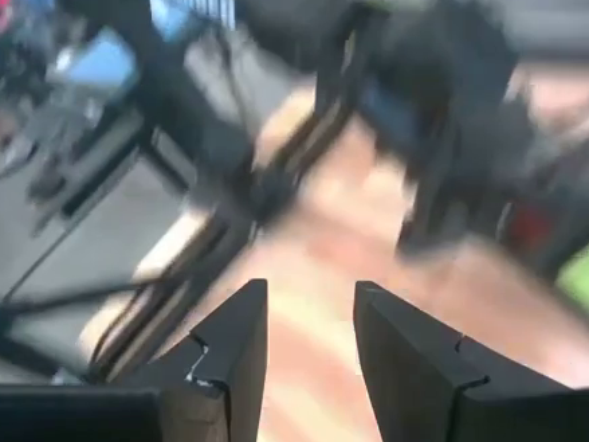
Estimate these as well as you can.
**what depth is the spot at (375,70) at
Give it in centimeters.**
Roughly 31.9 cm from the viewpoint.

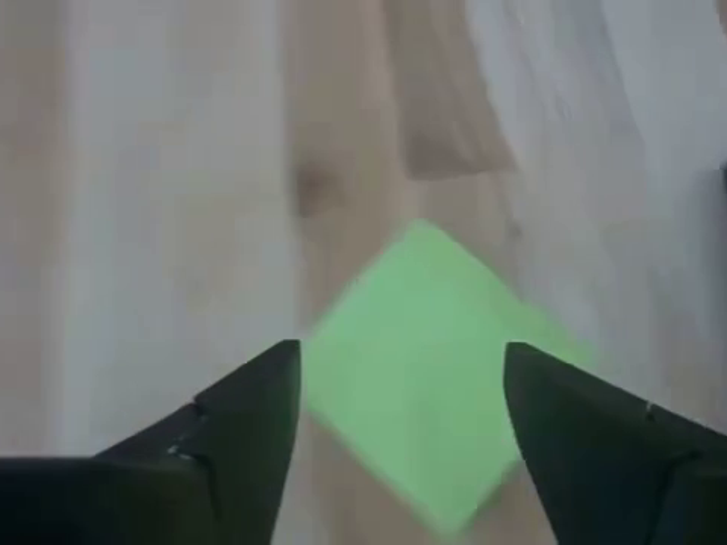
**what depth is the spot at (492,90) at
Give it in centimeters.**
Roughly 18.7 cm from the viewpoint.

